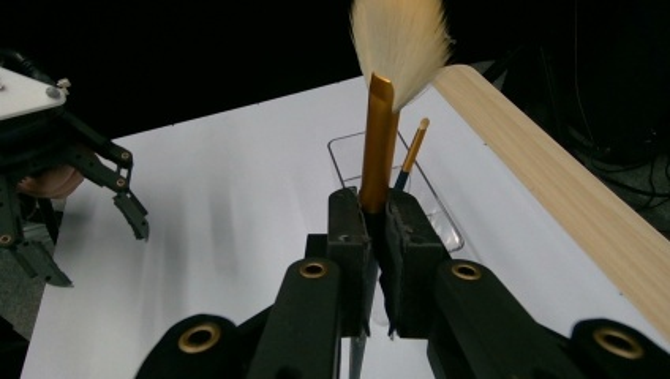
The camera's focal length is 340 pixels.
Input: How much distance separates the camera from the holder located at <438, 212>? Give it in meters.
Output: 0.245 meters
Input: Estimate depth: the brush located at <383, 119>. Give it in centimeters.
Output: 8.4 centimeters
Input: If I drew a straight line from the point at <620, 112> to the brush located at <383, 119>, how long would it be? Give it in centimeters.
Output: 144.8 centimeters
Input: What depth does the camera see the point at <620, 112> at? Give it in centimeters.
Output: 115.0 centimeters
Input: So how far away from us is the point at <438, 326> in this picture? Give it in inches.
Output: 2.8 inches
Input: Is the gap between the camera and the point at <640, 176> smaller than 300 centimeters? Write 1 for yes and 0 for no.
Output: 1
